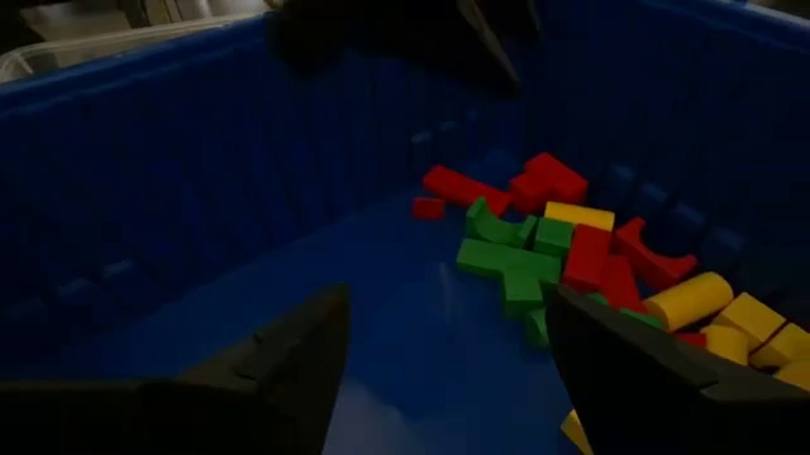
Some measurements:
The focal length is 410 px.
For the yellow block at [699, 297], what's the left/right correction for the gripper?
right by 21.3cm
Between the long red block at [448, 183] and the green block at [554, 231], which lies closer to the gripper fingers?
the green block
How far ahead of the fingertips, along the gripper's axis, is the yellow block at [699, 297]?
17.9cm
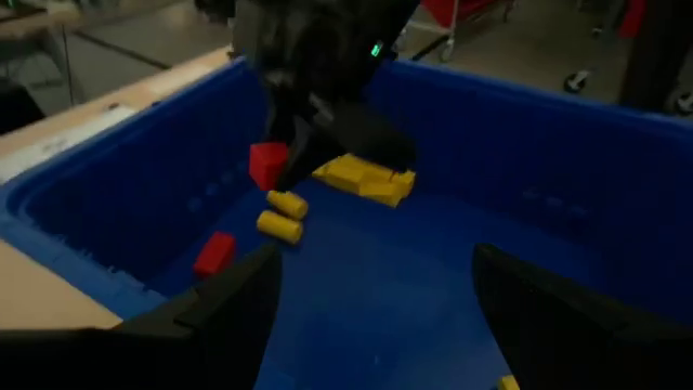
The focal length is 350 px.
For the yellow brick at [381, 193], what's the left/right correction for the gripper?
right by 4.0cm
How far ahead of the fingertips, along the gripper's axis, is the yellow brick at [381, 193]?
42.6cm
